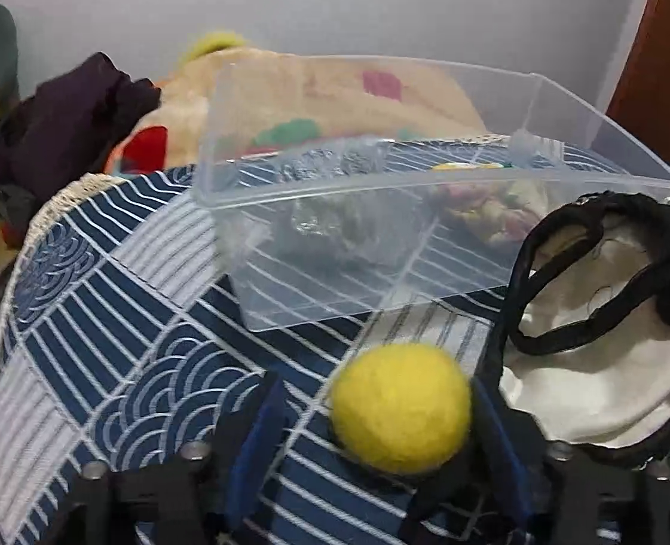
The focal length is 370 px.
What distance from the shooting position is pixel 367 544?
9.9 cm

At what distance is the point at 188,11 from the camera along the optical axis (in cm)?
103.9

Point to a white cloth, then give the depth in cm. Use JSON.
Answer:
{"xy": [606, 377], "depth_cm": 10.3}

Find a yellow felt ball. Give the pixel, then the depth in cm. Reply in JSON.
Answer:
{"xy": [402, 407], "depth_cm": 10.0}

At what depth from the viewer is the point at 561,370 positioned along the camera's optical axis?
11.6 cm

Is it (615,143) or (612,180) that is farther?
(615,143)

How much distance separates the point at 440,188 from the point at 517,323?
2.33 inches

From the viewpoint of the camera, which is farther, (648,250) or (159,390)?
(159,390)

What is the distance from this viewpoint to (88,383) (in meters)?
0.132

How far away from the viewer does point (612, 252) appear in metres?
0.109

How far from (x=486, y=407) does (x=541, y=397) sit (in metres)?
0.044

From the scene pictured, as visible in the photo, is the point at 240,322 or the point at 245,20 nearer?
the point at 240,322

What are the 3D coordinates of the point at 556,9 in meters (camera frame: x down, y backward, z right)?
(-1.360, -1.245, 1.056)

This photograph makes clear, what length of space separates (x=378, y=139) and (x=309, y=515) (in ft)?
0.829

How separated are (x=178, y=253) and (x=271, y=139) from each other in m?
0.113

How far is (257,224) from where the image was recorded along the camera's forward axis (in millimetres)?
110

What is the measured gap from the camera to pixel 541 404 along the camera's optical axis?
115mm

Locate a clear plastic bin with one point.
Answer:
(588,137)

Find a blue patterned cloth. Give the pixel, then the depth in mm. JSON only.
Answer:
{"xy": [96, 317], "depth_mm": 156}

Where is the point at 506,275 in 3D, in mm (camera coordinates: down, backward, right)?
(1, -167, 84)

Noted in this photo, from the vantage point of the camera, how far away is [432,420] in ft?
0.319
